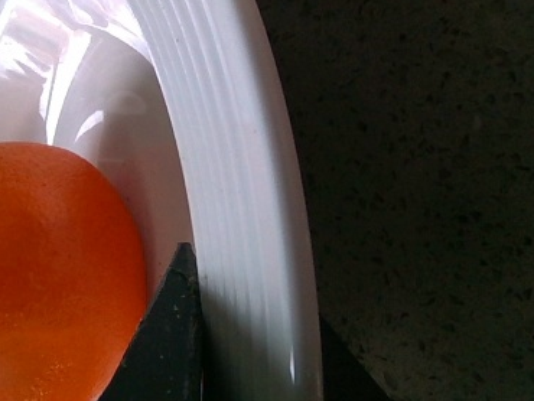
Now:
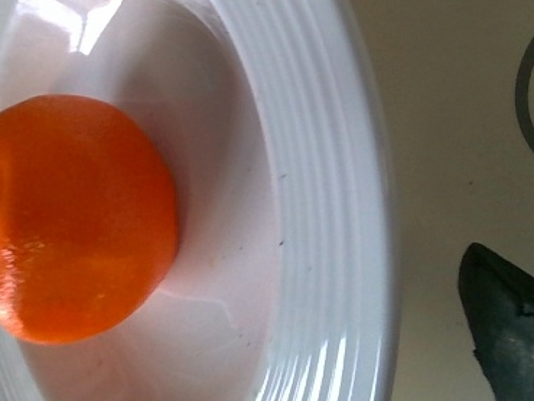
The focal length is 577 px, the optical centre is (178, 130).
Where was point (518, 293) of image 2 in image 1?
on the gripper
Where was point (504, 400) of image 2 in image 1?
on the gripper
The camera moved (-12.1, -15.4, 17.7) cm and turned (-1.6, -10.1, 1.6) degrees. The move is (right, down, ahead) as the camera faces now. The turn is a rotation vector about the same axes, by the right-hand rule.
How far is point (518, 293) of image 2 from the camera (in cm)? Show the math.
Same point in image 1: it moves with the camera, so can't triangulate
Depth ≈ 8.5 cm
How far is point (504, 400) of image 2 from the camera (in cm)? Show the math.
Same point in image 1: it moves with the camera, so can't triangulate
Depth ≈ 8.8 cm
